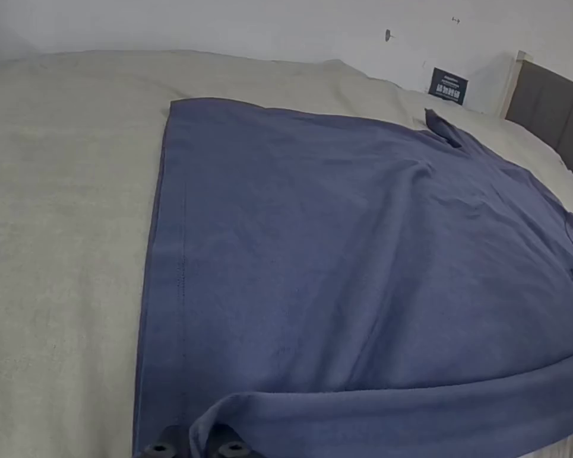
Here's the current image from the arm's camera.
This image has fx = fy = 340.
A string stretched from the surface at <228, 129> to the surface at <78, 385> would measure 310 mm.
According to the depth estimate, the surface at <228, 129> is 368 mm from the camera.
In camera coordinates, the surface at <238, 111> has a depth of 415 mm.
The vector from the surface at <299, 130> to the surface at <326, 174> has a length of 104 mm.
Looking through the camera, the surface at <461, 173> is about 453 mm away.
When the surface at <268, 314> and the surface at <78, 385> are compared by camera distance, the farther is the surface at <268, 314>.
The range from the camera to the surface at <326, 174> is 325 mm.
